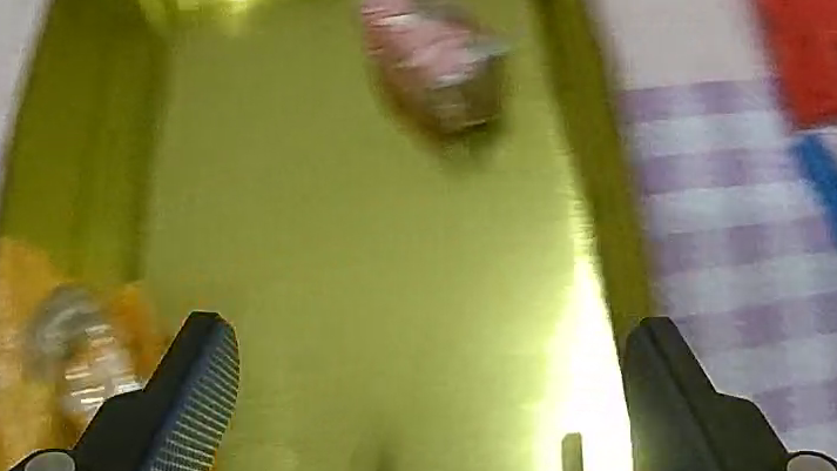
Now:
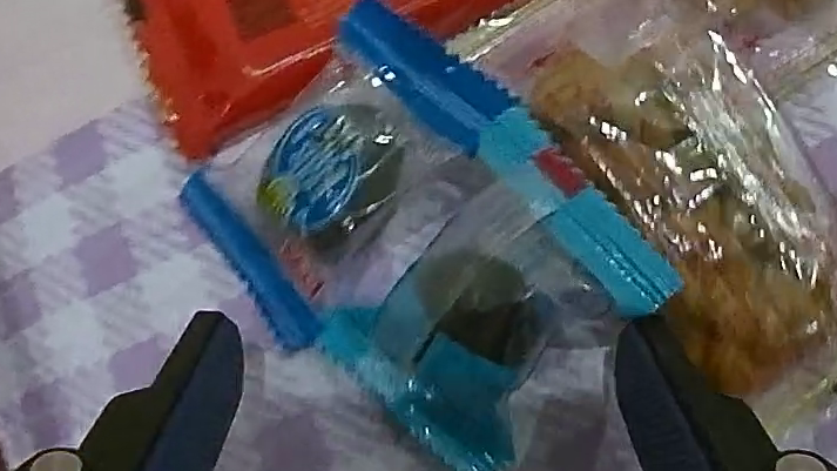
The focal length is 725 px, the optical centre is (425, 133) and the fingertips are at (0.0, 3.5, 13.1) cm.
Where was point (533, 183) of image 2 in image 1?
out of view
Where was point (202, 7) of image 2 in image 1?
[814, 39]
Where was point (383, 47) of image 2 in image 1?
out of view
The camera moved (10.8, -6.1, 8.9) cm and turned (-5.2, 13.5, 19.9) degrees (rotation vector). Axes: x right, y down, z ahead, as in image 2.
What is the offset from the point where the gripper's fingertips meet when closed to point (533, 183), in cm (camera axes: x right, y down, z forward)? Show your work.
Same point in image 1: out of view, so can't triangulate
Estimated depth: about 11.7 cm
Right of the camera = (x - centre x) * depth / focal length = (533 - 425) * 11.7 / 725 = 1.7 cm
Down from the camera = (y - centre y) * depth / focal length = (183 - 133) * 11.7 / 725 = 0.8 cm
Offset = (right, down, depth) - fingertips = (1.7, 0.8, 11.7) - (0.0, 3.5, 13.1) = (1.7, -2.7, -1.4) cm
Would closing now pinch that exact spot? no
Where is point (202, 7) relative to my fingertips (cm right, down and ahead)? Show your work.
Same point in image 1: (814, 39)
Lens distortion: too large to triangulate
Estimated depth: about 15.3 cm
Right of the camera: about -4.9 cm
Down from the camera: about -2.8 cm
Offset = (right, down, depth) - fingertips = (-4.9, -2.8, 15.3) - (0.0, 3.5, 13.1) = (-4.9, -6.3, 2.2) cm
Would closing now pinch that exact spot? no
